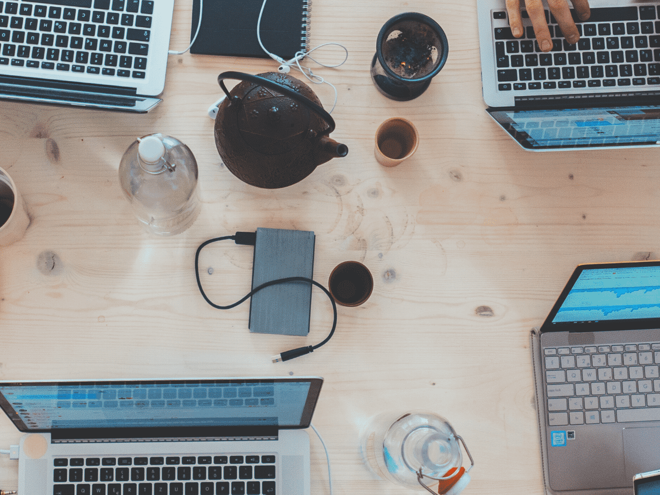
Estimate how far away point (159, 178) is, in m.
0.879
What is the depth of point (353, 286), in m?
0.961
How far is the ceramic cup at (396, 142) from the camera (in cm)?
95.4
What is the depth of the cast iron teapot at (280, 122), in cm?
73.9
